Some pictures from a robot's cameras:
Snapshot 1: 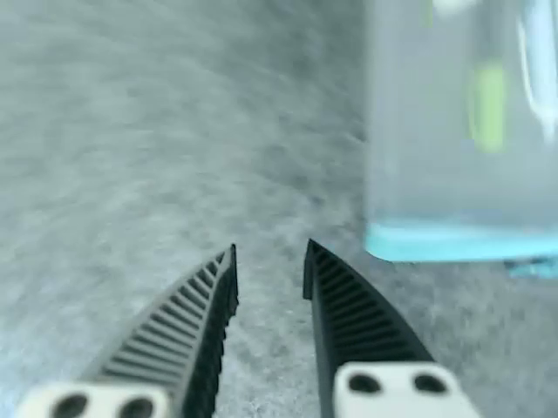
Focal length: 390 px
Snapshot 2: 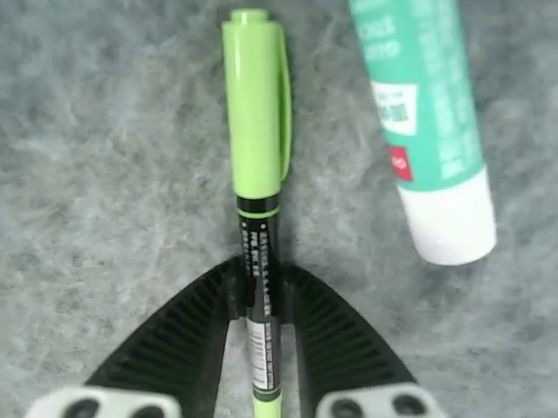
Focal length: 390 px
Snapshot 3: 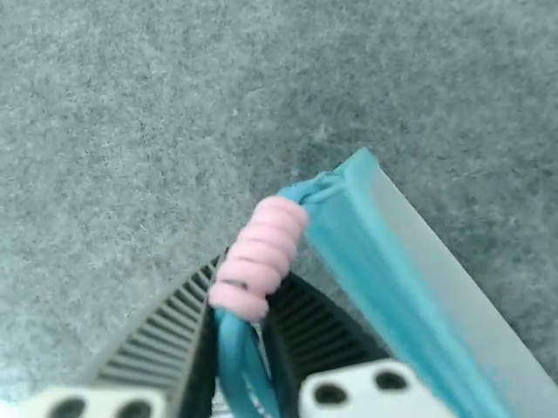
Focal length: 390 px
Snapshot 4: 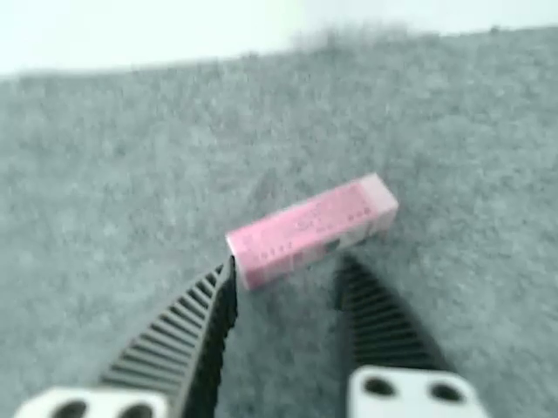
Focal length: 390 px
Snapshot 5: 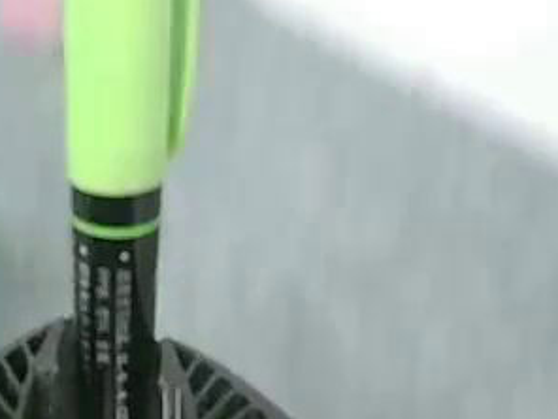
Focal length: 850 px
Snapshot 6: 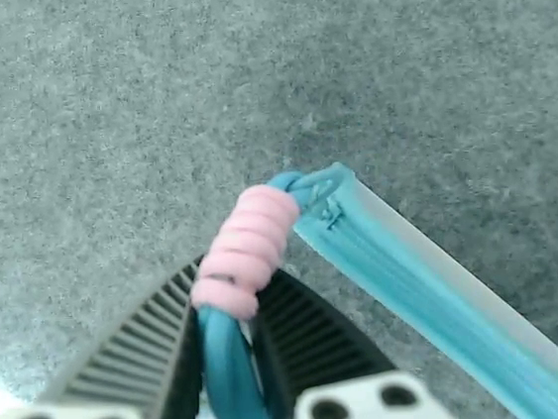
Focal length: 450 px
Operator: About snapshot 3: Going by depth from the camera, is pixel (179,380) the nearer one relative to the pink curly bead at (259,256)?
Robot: Yes.
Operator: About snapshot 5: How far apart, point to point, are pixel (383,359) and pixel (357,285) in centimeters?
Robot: About 3.6 cm apart.
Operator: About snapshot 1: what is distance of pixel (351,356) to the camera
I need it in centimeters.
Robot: The depth is 8.7 cm.
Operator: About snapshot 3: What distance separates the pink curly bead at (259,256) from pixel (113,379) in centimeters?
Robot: Around 4.2 cm, point to point.
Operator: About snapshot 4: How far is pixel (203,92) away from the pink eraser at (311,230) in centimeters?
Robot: 11.6 cm or so.
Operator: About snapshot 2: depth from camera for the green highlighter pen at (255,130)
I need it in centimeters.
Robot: That's 8.8 cm.
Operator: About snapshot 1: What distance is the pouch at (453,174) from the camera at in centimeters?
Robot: Looks like 21.8 cm.
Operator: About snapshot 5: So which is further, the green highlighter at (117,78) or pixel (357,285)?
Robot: Farther: pixel (357,285)
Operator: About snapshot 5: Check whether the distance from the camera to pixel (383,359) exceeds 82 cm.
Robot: No.
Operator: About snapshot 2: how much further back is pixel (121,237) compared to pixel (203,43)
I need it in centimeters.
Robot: 2.3 cm.
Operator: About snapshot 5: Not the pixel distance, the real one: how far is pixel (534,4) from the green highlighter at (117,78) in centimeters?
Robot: Best guess: 38.5 cm.
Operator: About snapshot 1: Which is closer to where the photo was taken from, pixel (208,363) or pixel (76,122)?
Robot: Going with pixel (208,363).
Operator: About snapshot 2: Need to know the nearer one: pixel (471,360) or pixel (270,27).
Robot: Pixel (270,27).
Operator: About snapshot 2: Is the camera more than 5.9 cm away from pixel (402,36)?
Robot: Yes.
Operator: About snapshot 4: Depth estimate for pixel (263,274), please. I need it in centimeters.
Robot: Roughly 15.3 cm.
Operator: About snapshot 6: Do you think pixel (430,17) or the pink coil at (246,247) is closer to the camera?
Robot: The pink coil at (246,247), it seems.
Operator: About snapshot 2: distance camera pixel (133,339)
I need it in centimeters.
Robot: Maybe 9.0 cm.
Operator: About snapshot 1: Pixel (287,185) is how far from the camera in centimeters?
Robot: It's roughly 22.2 cm from the lens.
